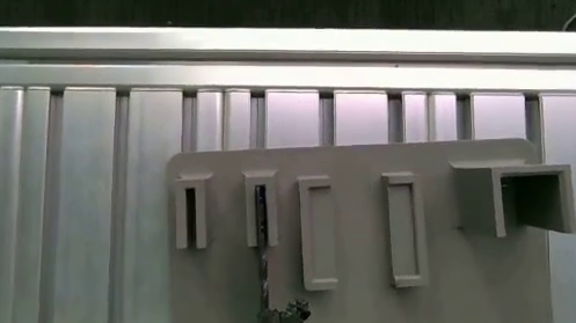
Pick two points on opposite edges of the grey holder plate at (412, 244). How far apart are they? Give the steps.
Actual size: about 20.7 cm
Edges: (172, 279), (548, 267)
Size in the image = sqrt((548 - 172)^2 + (279 - 267)^2) = 376 px
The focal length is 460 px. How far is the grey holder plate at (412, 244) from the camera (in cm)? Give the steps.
Distance from the camera = focal length * actual size / size in the image = 460 * 20.7 / 376 = 25.3 cm
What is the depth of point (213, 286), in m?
0.25
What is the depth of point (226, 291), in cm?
25.2
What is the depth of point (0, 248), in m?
0.26
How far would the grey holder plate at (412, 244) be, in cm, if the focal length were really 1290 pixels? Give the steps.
Distance from the camera = focal length * actual size / size in the image = 1290 * 20.7 / 376 = 71.0 cm
